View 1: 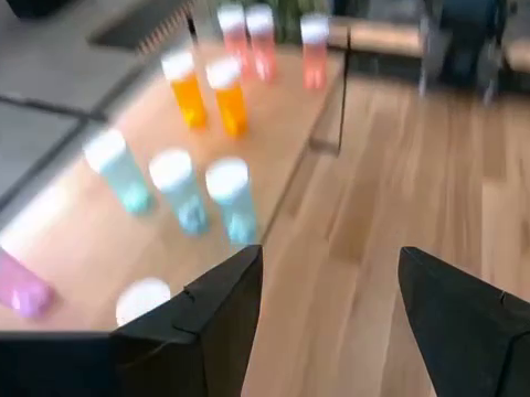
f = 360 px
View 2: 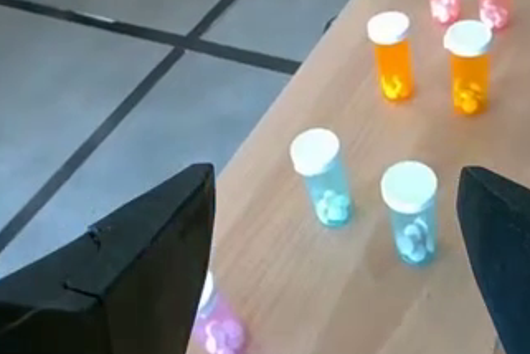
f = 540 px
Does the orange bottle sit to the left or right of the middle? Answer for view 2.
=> right
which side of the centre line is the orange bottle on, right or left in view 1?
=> left
